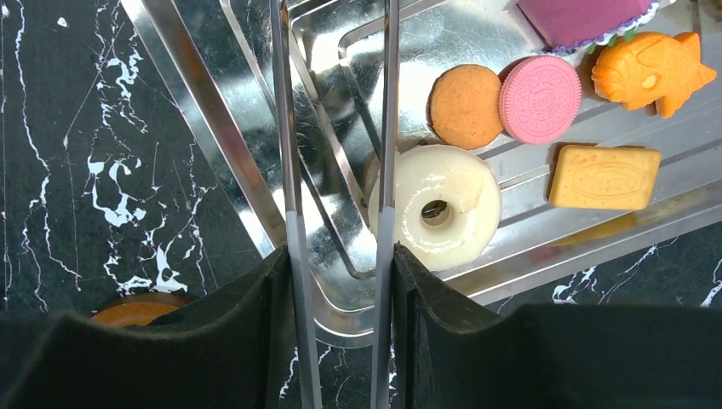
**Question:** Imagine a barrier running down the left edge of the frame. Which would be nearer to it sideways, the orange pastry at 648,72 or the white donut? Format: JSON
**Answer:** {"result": "the white donut"}

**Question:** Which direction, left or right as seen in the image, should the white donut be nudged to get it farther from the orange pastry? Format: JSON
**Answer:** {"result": "left"}

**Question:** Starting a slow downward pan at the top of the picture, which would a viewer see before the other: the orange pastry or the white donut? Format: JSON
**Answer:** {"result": "the orange pastry"}

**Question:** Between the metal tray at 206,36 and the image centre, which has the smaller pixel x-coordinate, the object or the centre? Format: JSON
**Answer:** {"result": "the object"}

